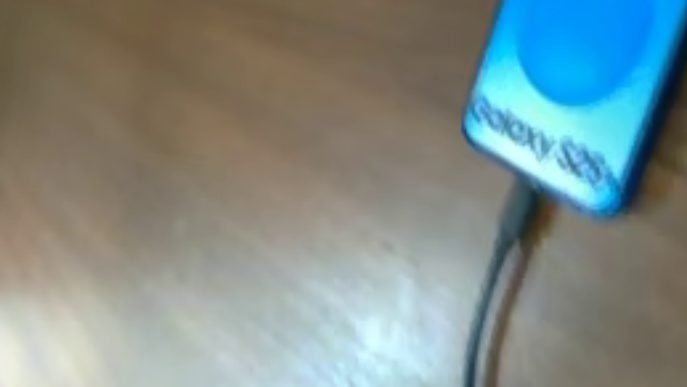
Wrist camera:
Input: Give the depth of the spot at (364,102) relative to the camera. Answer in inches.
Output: Roughly 14.6 inches from the viewpoint.
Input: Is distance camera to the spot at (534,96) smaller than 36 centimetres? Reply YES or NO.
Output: YES.
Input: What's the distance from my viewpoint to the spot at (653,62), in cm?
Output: Its depth is about 25.0 centimetres.
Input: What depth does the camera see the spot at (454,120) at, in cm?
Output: 32.8 centimetres from the camera.
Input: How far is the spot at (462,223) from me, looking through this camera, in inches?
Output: 12.7 inches or so.
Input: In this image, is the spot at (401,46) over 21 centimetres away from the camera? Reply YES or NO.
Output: YES.
